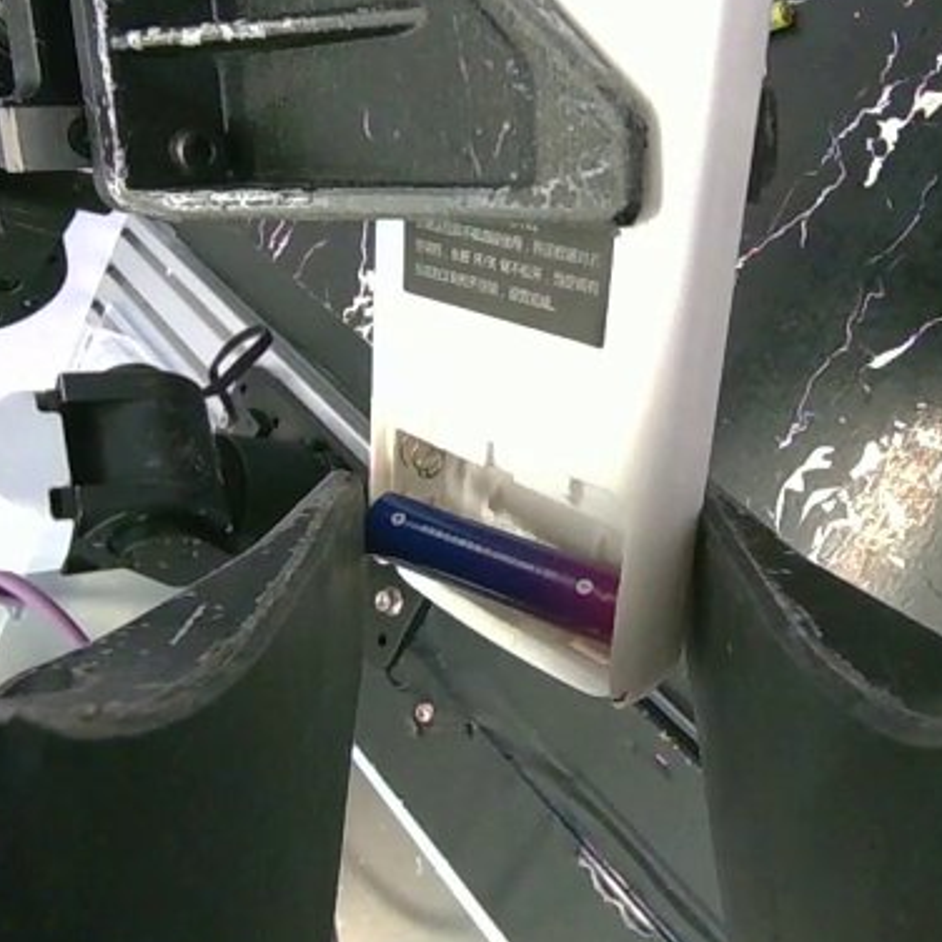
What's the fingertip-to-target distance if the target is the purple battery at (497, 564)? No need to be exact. 17 millimetres
